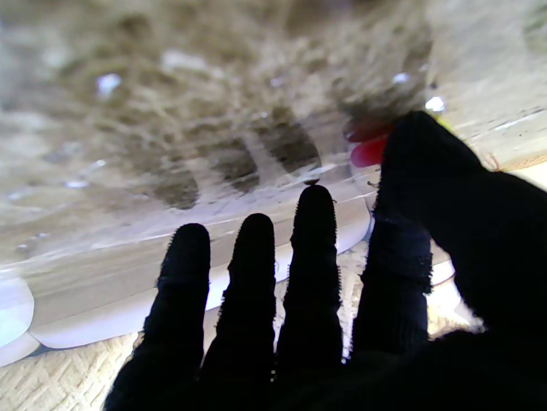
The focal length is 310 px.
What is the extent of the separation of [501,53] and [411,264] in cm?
7.2

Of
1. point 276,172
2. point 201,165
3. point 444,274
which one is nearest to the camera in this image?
point 201,165

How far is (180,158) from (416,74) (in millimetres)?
54

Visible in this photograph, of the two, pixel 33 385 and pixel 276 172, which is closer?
pixel 276 172

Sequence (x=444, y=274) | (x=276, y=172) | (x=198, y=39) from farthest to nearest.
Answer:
(x=444, y=274), (x=276, y=172), (x=198, y=39)

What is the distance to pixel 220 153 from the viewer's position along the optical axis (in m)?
0.076

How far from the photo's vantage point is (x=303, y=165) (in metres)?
0.109

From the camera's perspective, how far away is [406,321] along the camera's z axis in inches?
3.97

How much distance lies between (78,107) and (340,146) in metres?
0.072

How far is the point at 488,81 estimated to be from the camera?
0.074 m

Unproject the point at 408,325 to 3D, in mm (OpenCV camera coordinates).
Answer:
(44, 39, 100)

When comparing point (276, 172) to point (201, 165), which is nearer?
point (201, 165)

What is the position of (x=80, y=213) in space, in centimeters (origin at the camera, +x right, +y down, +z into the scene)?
(-5.7, 0.2, 9.5)

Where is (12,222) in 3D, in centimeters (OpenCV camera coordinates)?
(-7.1, 0.5, 8.8)

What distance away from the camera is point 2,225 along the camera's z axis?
8.8 cm

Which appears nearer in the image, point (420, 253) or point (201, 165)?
point (201, 165)

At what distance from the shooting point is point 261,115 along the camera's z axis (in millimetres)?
61

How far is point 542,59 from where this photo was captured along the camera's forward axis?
69 millimetres

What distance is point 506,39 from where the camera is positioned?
55mm

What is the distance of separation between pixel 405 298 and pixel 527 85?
0.075m

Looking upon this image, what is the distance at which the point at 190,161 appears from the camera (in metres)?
0.076

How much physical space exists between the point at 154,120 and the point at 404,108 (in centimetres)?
6.0

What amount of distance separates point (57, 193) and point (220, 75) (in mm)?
54
